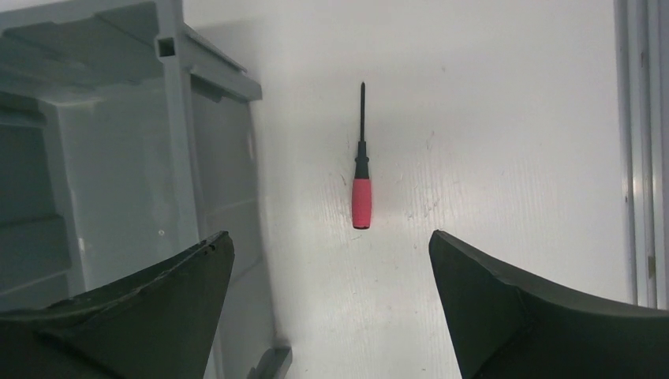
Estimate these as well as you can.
[INFO] range to the ribbed red handle from gripper tips (millimetres): 223
